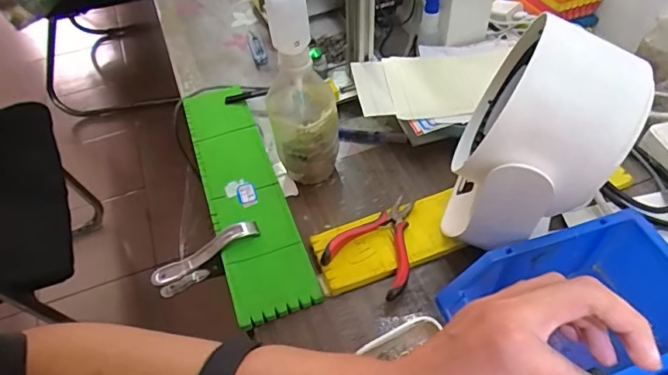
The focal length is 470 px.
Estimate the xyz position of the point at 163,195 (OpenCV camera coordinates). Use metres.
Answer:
(-0.614, 0.029, 1.686)

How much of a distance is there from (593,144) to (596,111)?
23mm

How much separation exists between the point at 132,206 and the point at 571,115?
1.580 meters

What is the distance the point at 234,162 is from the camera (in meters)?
0.567

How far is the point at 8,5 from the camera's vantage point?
5.125ft

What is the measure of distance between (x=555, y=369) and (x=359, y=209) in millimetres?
328

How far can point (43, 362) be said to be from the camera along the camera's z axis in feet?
0.931

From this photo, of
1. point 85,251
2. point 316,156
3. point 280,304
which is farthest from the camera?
point 85,251

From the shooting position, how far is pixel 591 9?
67.9 cm

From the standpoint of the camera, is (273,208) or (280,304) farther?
(273,208)

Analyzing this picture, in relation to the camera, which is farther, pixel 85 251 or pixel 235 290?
pixel 85 251

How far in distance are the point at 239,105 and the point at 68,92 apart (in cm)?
198.4

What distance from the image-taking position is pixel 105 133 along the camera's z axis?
194.3cm

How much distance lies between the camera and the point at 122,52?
2.587 meters

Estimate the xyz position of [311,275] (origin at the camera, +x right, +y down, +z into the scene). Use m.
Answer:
(-0.022, 0.086, 0.458)

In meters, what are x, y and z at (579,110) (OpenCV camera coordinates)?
(0.172, -0.054, 0.328)

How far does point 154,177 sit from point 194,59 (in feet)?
3.599

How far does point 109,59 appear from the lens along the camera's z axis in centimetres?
262.4

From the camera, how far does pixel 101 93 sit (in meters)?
2.320

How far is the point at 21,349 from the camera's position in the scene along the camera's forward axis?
0.962 feet

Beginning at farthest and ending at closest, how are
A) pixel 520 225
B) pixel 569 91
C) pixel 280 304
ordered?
pixel 280 304, pixel 520 225, pixel 569 91

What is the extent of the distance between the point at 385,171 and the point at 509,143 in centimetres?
22.7
